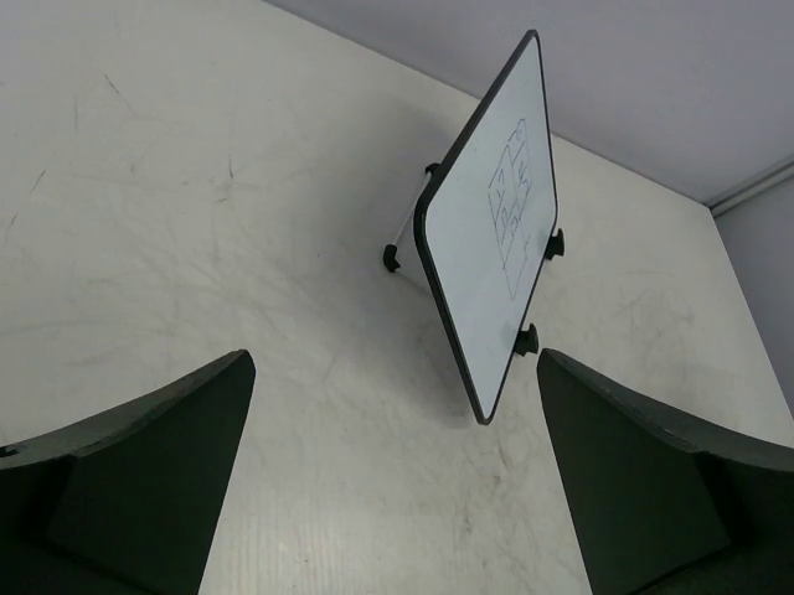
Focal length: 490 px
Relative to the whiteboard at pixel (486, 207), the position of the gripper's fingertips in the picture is lower.
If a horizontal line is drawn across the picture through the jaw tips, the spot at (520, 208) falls above it.
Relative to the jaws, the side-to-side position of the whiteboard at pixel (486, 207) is 6 cm right.
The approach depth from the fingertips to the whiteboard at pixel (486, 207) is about 20 cm.
